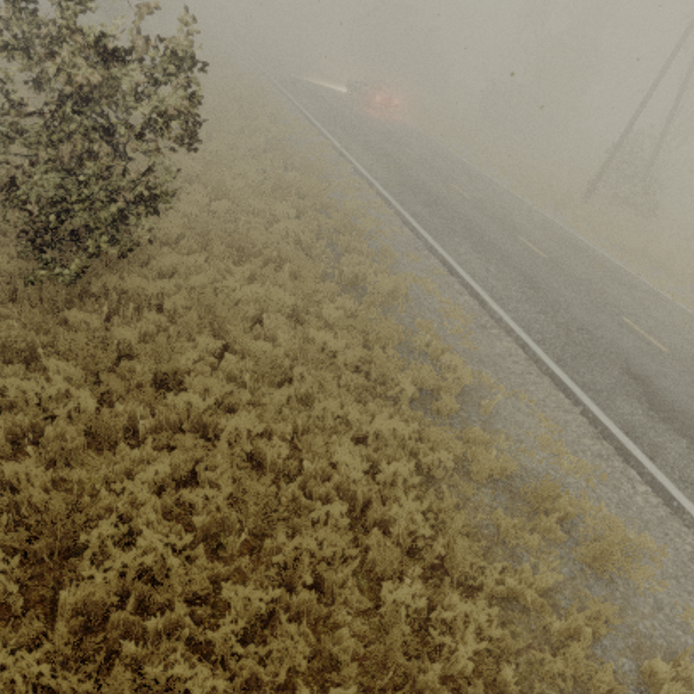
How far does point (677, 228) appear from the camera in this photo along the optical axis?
25.4 meters

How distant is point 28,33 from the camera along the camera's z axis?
300 inches

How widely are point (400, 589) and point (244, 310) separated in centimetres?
565

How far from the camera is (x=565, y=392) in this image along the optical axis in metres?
10.1

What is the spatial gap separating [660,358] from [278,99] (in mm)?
24430

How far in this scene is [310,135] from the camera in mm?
24033

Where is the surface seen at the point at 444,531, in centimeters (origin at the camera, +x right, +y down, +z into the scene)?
(116, 221, 636)

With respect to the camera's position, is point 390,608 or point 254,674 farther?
point 390,608

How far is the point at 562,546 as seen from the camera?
6794 millimetres

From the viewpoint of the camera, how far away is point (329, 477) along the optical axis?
6.82m

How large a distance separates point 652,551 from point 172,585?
6.09 meters

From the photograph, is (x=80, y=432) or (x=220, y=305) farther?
(x=220, y=305)

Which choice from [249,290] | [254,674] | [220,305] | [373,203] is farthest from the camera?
[373,203]

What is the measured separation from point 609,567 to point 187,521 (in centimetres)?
491

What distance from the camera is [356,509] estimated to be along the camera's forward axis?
262 inches

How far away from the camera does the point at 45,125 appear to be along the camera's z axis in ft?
27.1

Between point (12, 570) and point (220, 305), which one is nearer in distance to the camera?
point (12, 570)

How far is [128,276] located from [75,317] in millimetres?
1771

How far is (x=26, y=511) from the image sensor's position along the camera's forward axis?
5.52 m

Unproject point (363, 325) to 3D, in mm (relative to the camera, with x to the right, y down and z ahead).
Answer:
(283, -350, 9559)

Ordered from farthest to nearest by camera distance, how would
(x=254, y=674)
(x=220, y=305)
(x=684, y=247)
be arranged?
(x=684, y=247) → (x=220, y=305) → (x=254, y=674)
